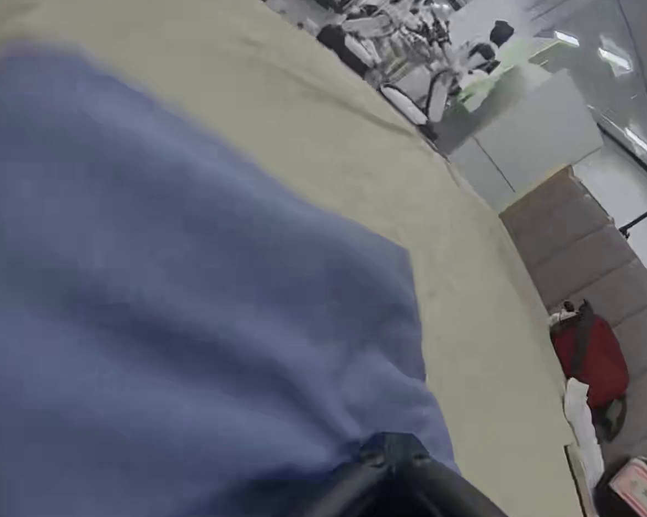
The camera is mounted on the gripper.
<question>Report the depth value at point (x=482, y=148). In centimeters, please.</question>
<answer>Approximately 275.6 cm.</answer>
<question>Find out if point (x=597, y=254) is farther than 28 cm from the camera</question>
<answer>Yes.</answer>
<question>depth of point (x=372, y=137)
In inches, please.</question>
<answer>Approximately 19.3 in.</answer>
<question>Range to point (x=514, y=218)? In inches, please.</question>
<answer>Approximately 41.0 in.</answer>
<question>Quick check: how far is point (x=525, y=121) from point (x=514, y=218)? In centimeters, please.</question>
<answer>Approximately 221.2 cm.</answer>
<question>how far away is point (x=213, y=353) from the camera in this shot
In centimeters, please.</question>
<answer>Approximately 12.1 cm.</answer>
